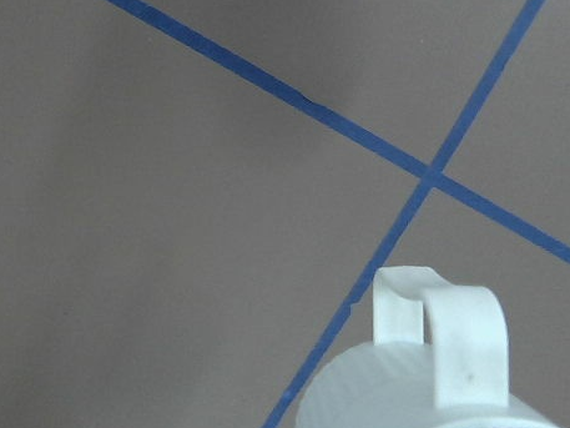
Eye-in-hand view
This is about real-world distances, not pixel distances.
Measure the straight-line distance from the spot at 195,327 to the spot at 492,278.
around 0.209 meters

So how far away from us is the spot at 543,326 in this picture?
around 0.416 meters

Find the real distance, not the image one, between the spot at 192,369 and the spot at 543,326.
around 0.252 meters

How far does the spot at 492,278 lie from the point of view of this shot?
around 0.404 meters

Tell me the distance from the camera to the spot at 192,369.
around 0.406 meters

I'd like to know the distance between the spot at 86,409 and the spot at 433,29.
around 0.347 meters

